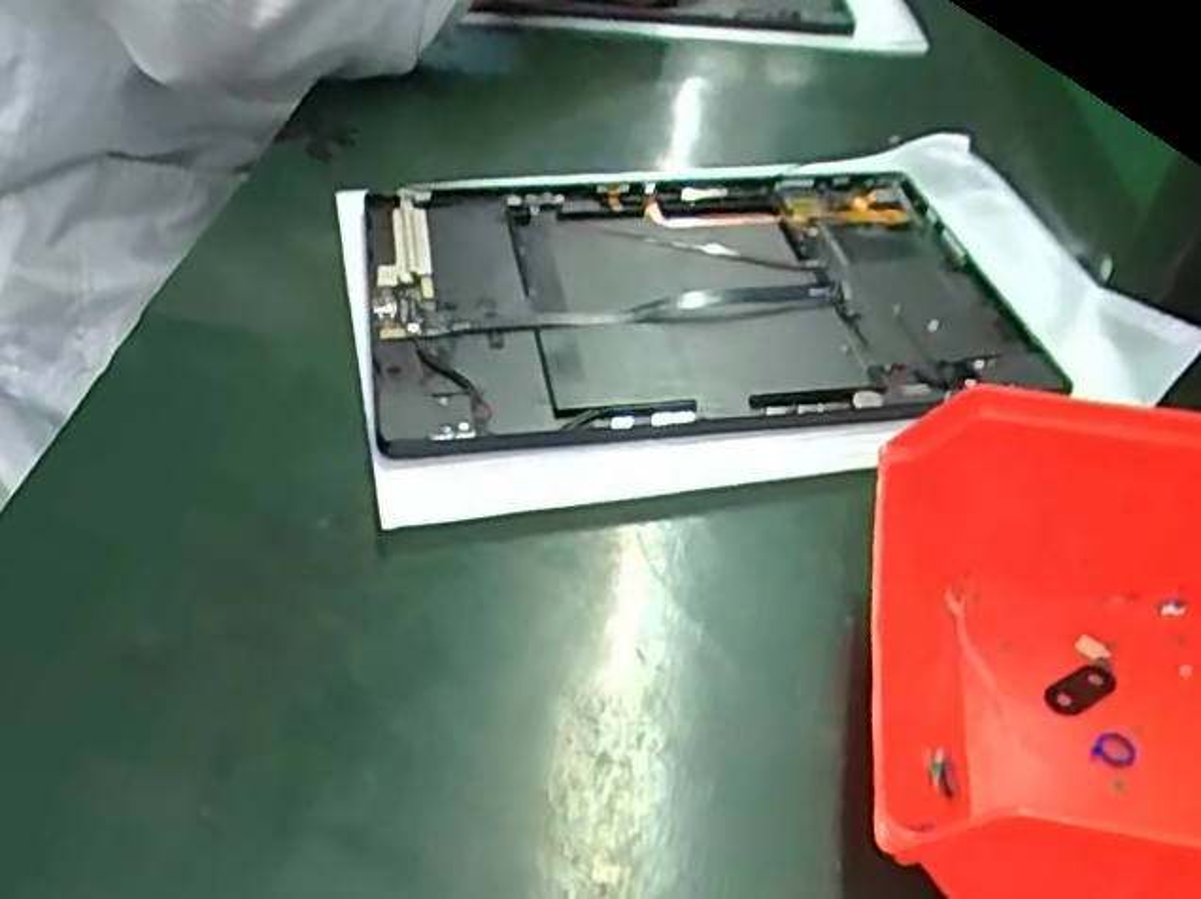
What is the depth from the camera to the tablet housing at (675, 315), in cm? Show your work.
Opposite edges: (374, 407), (1056, 368)
True size parallel to the image plane ≈ 25.9 cm
Size in pixels = sqrt((1056 - 374)^2 + (407 - 368)^2) = 683 px
Focal length ≈ 1050 px
Distance = focal length * true size / size in pixels = 1050 * 25.9 / 683 = 39.8 cm
